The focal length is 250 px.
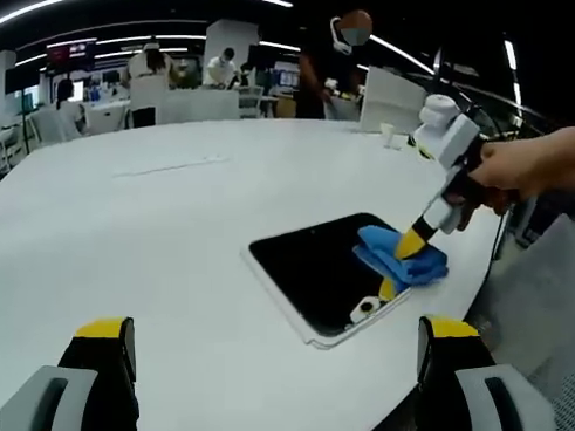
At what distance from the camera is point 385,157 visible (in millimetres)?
889

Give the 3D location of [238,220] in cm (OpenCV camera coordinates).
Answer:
(-7.5, 0.8, 37.5)

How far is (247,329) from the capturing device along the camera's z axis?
0.690ft

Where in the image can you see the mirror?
(327, 275)

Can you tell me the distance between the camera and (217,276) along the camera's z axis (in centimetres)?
26.5

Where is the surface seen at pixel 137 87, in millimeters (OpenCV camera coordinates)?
(-1356, -1190, 1748)

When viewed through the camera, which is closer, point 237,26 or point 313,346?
point 313,346

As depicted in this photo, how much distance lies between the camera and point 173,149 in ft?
2.273

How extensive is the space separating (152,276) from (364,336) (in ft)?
0.776

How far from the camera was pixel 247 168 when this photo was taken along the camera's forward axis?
1.958 feet

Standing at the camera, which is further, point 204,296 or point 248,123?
point 248,123

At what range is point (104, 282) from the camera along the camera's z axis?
22.0 cm

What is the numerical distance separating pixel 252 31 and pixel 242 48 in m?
0.464

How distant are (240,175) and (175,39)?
16.181 ft

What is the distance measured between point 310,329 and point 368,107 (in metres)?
1.272

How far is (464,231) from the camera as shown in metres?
0.439

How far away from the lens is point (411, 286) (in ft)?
0.899

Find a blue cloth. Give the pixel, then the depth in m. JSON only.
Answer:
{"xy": [424, 267], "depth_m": 0.265}

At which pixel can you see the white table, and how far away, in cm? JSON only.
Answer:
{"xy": [122, 223], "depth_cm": 32.7}

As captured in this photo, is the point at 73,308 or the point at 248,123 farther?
the point at 248,123
